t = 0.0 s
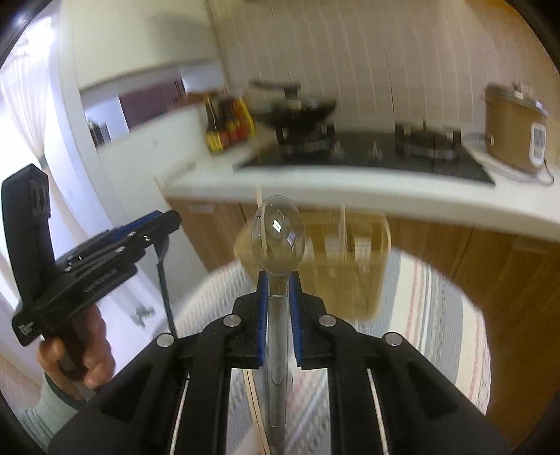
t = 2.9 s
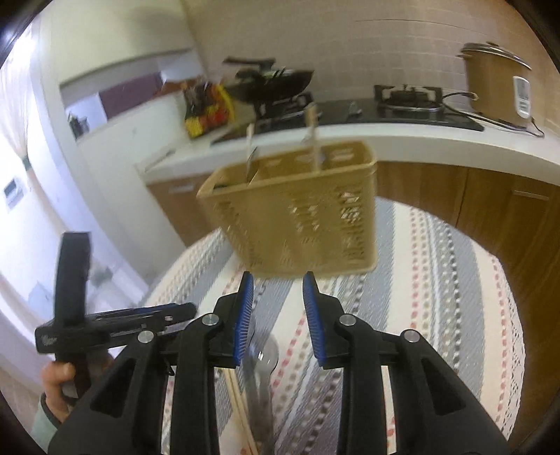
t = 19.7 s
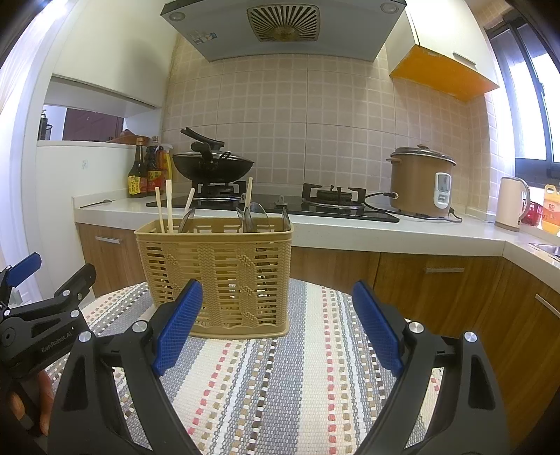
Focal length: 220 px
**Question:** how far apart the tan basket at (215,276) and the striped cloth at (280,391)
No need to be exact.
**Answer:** 6 inches

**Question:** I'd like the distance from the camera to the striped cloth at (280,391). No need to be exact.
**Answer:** 7 inches

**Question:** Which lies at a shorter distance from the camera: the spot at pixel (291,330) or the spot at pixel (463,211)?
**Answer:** the spot at pixel (291,330)

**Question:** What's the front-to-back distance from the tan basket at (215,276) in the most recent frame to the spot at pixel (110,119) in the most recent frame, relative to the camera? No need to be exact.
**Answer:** 32 inches

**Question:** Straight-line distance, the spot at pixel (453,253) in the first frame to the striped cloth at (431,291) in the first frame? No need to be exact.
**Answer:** 7 inches

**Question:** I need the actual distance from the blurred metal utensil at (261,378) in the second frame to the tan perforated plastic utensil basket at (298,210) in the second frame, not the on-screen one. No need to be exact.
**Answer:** 7 inches

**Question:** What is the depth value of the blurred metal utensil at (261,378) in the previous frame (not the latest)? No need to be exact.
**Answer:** 7 inches

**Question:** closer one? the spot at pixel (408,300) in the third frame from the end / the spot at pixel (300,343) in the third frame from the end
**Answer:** the spot at pixel (300,343) in the third frame from the end

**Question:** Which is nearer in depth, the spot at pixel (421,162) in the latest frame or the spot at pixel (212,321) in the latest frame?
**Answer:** the spot at pixel (212,321) in the latest frame

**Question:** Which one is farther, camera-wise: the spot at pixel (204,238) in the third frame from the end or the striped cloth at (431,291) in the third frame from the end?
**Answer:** the spot at pixel (204,238) in the third frame from the end

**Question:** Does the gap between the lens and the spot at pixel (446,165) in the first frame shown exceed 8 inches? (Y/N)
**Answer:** Y

